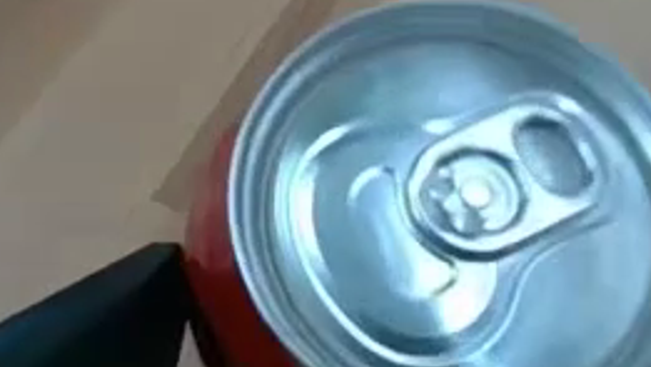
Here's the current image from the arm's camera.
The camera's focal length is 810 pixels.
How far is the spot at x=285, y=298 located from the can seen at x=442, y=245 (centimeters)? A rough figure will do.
2

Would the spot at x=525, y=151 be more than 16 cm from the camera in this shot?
no

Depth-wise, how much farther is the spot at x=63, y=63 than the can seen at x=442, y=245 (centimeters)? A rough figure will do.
14

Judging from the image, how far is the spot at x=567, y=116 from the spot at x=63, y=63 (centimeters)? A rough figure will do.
18

